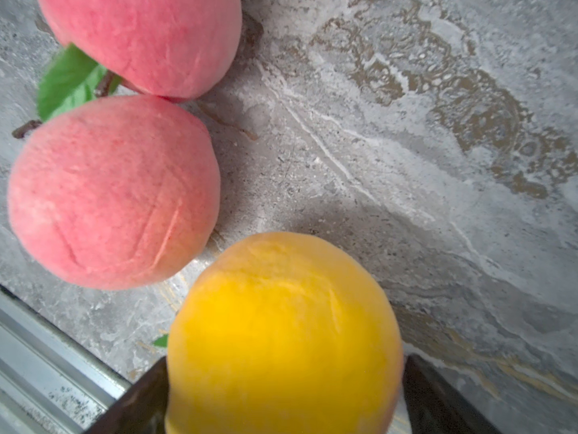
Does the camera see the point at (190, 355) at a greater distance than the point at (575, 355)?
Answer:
nope
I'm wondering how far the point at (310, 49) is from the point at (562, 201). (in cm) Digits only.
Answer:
12.4
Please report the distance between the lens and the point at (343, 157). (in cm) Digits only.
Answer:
12.8
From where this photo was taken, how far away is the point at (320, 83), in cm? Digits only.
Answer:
13.1
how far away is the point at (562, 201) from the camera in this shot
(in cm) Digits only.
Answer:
10.5
